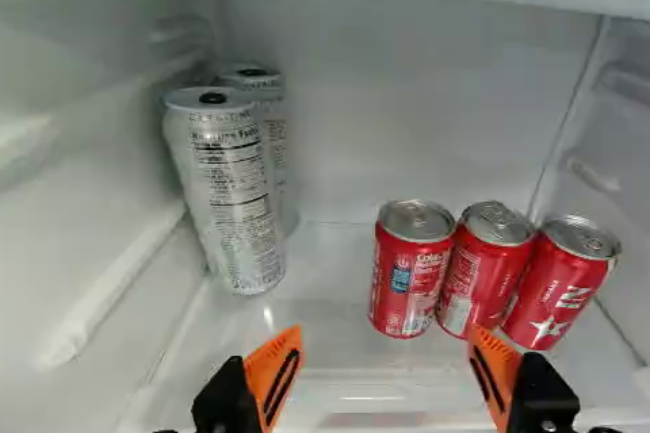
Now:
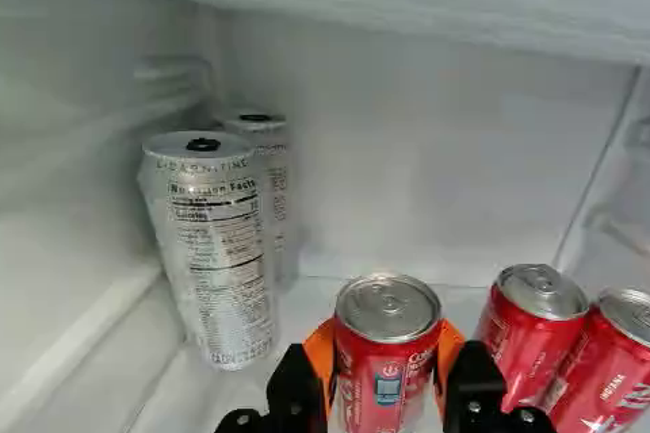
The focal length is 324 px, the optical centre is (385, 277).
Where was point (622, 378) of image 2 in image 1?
[557, 283]
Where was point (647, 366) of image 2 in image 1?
[578, 271]
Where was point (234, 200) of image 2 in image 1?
[243, 145]
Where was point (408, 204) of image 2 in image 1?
[395, 152]
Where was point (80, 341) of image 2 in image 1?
[132, 260]
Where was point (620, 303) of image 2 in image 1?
[562, 226]
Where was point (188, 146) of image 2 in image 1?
[201, 100]
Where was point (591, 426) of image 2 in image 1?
[538, 328]
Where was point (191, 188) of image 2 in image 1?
[208, 135]
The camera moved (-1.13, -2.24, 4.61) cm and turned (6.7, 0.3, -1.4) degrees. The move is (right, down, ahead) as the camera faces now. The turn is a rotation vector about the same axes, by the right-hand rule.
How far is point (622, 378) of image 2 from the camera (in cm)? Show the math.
Match in image 1: (557, 283)
Lens distortion: small
Without the rotation = (557, 283) rotated by (-6.7, -0.3, 1.4) degrees = (556, 325)
Disparity in x = 556 − 622 = -66 px
Pixels from centre = 556 − 385 = 171 px
Depth = (focal length × move right − pixels from centre × move ahead) / disparity = (324 × (-1.13) − 171 × 4.61) / (-66) = (-366.12 − 788.31) / (-66) = -1154.43 / (-66) = 17.5 cm
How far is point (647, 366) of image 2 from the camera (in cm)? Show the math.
Match in image 1: (578, 271)
Lens distortion: small
Without the rotation = (578, 271) rotated by (-6.7, -0.3, 1.4) degrees = (576, 314)
Disparity in x = 576 − 647 = -71 px
Pixels from centre = 576 − 385 = 191 px
Depth = (focal length × move right − pixels from centre × move ahead) / disparity = (324 × (-1.13) − 191 × 4.61) / (-71) = (-366.12 − 880.51) / (-71) = -1246.63 / (-71) = 17.6 cm
